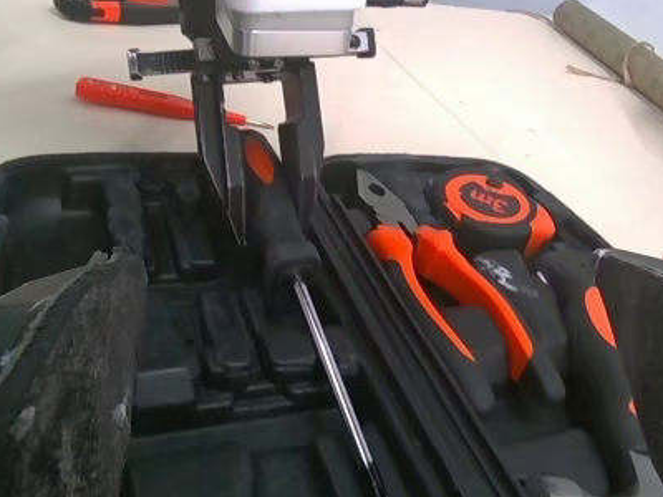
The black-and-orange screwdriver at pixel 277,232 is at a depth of 266mm.
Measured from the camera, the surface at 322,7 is 201mm away.
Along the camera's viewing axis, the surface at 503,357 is 261mm out.
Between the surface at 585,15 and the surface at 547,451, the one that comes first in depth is the surface at 547,451.
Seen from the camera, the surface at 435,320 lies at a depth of 260mm.
